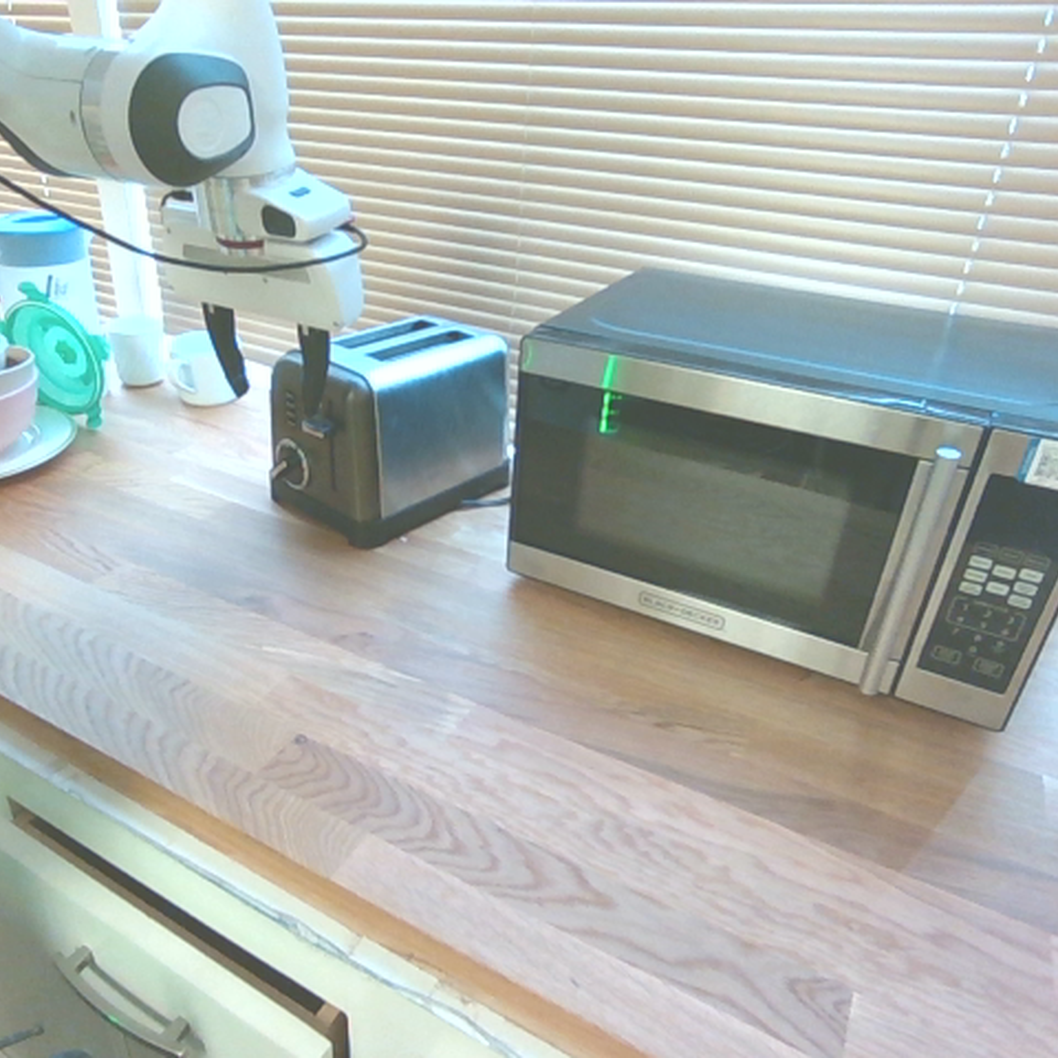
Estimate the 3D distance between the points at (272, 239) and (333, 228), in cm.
5.1
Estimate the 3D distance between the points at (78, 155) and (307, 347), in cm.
23.3
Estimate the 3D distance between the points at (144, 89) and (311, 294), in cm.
20.5
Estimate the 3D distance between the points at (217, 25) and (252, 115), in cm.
6.1
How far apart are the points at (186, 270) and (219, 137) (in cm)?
19.7
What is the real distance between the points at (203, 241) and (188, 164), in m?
0.164
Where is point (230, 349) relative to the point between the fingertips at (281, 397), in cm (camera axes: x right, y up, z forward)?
-4.5, 4.3, -1.6
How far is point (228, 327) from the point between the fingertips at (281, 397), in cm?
8.1
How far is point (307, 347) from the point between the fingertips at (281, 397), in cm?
8.5
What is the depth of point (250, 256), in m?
0.750
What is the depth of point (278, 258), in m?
0.735
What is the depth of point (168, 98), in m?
0.578
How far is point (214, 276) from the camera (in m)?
0.781
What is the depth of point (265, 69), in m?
0.653
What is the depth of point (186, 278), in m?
0.801
